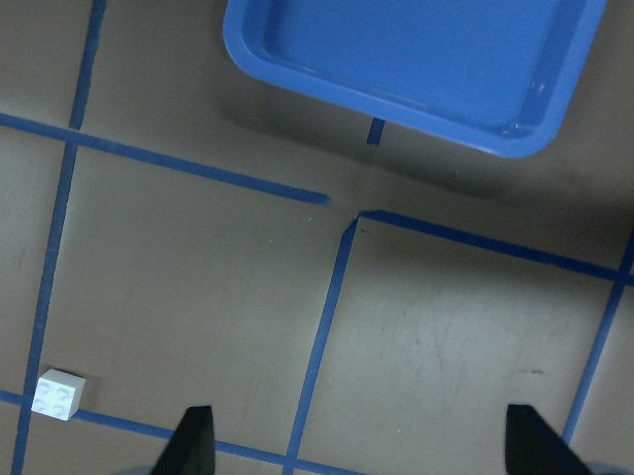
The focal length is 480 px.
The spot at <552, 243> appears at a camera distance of forty-one centimetres.
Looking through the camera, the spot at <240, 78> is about thirty-nine centimetres away.
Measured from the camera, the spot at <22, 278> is forty-one centimetres away.
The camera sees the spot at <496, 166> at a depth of forty centimetres.
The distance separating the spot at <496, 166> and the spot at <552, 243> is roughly eight centimetres.
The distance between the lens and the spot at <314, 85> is thirty-six centimetres.
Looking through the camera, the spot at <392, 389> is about forty-two centimetres away.
